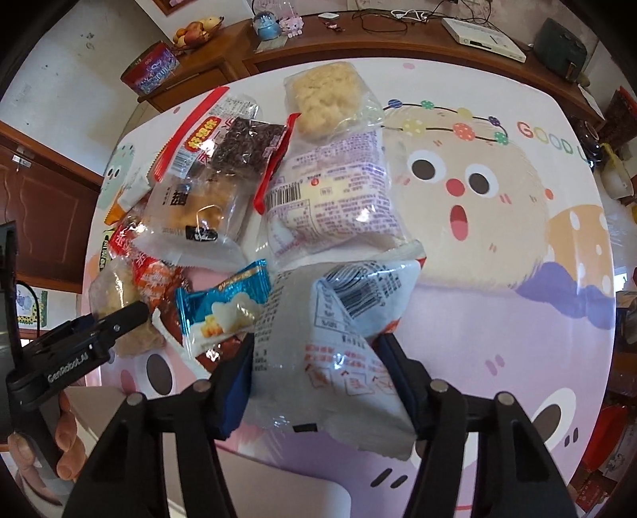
> Between point (221, 427) and point (369, 330), what's closest to the camera?
point (221, 427)
> Check whether the camera can see a white printed pouch. (Y/N)
Y.
> From this vantage point, how far off is point (279, 220)? (Unit: centimeters) Just the number.
13.9
